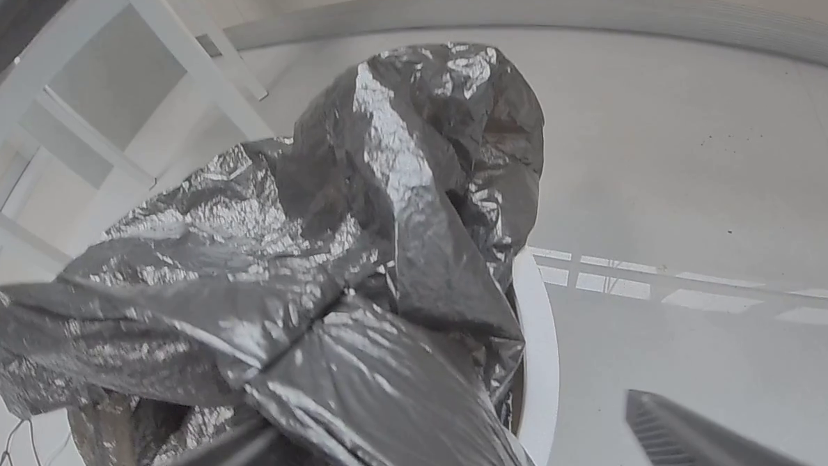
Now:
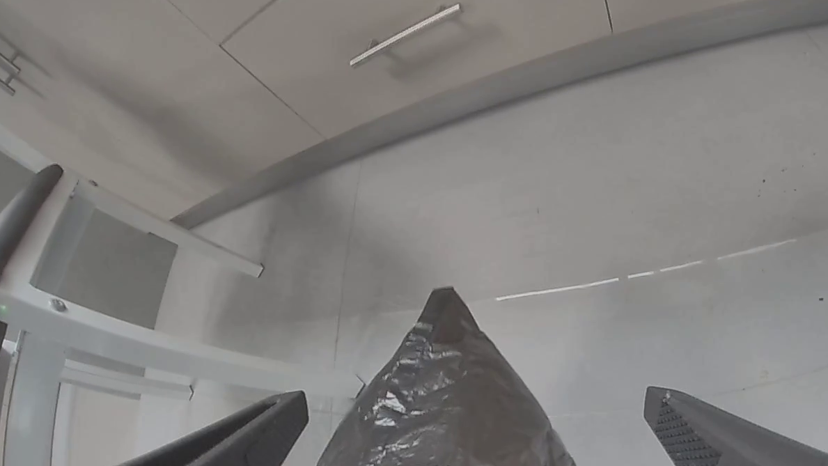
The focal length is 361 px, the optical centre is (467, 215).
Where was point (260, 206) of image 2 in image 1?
[284, 49]
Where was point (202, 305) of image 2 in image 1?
[196, 114]
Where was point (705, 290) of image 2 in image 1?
[632, 189]
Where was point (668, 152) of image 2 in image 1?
[640, 94]
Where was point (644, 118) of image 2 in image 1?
[632, 67]
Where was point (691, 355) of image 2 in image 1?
[604, 230]
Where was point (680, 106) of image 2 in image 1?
[664, 69]
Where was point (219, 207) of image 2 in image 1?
[245, 42]
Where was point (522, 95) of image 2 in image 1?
[543, 24]
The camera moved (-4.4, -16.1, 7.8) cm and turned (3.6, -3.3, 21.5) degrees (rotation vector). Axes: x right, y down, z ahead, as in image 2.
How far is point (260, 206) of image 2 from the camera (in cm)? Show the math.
Same point in image 1: (284, 49)
Lens distortion: too large to triangulate
Depth by eye ≈ 79.0 cm
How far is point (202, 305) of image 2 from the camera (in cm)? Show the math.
Same point in image 1: (196, 114)
Lens distortion: too large to triangulate
Depth by eye ≈ 72.9 cm
